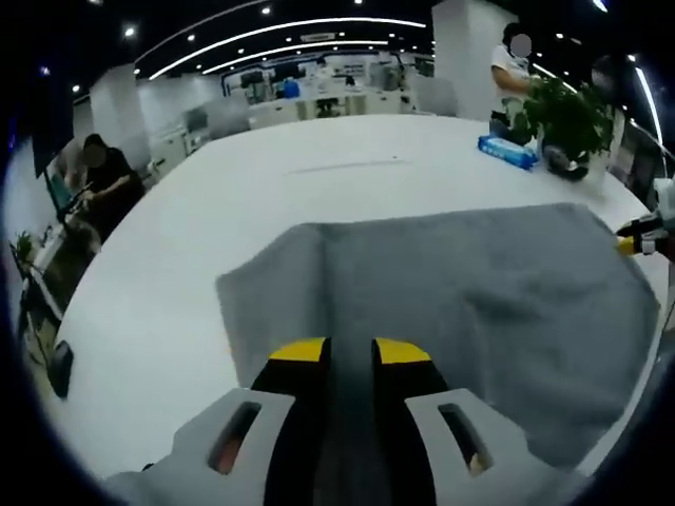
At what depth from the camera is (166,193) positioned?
0.441 m

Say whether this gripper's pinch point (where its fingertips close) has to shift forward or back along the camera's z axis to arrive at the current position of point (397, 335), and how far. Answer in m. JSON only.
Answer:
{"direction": "forward", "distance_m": 0.029}

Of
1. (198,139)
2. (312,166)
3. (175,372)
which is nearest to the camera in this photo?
(175,372)

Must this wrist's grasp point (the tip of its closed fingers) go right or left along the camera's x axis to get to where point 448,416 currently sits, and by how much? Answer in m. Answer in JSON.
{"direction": "right", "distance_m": 0.036}

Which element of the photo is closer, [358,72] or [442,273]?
[442,273]

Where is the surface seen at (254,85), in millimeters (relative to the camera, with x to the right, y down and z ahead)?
(-2279, -3965, 4192)

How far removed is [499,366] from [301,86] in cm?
323.1

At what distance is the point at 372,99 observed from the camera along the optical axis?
2.225 meters

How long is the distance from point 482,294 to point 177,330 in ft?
0.945

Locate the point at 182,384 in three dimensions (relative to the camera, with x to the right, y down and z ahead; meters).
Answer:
(-0.137, 0.116, 0.122)

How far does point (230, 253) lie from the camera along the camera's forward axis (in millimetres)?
241

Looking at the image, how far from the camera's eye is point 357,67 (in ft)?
14.104

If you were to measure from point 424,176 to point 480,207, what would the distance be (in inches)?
4.56

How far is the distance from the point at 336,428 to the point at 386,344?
0.068 m

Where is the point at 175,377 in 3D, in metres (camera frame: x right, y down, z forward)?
(-0.148, 0.115, 0.125)

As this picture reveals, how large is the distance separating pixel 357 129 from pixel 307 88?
2530 millimetres

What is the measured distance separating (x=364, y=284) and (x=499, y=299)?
12.5 cm

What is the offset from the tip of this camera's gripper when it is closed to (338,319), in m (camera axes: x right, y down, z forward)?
(-0.004, 0.008, 0.043)

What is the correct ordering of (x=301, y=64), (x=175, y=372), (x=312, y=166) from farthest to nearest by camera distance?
(x=301, y=64)
(x=312, y=166)
(x=175, y=372)

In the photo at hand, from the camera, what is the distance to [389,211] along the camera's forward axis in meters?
0.282

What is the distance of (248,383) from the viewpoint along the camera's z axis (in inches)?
5.13

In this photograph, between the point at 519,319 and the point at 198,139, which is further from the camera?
the point at 198,139

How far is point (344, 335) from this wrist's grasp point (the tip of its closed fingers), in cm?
3.6

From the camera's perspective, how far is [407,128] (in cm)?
65.1

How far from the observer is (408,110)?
92.32 inches

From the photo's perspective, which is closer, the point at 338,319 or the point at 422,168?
the point at 338,319

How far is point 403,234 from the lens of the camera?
0.793 ft
